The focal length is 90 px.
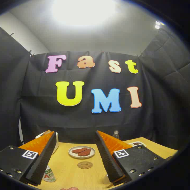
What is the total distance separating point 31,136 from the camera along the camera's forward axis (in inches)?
27.30

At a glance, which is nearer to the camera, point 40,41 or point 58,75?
point 58,75

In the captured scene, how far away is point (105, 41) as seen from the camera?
183.8 centimetres

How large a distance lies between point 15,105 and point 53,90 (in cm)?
54.3

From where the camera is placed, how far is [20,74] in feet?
2.566

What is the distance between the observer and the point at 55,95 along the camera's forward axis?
867mm

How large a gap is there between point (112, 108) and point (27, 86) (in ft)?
3.600

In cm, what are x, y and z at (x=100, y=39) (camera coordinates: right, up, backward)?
(24.3, 167.3, -179.9)

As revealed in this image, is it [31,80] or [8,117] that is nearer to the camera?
[8,117]

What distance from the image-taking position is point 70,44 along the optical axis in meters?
1.916

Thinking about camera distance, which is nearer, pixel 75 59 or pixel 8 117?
pixel 8 117

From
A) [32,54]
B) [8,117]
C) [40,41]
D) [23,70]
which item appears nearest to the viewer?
[8,117]

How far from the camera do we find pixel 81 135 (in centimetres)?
79.0

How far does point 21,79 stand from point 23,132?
829 mm

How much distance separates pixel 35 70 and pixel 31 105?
545mm

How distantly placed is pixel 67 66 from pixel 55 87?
0.366m

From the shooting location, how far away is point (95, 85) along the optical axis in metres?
0.958

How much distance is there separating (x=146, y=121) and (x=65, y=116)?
996 mm

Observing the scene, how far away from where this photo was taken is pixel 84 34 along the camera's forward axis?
1621 millimetres

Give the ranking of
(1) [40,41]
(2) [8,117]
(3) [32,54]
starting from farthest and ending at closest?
(1) [40,41] → (3) [32,54] → (2) [8,117]

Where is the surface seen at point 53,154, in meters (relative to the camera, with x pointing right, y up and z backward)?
(-0.275, -0.529, -0.429)

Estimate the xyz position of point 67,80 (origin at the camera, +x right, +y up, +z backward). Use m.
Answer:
(-0.308, 0.197, -0.938)

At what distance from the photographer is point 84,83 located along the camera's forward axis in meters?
0.956
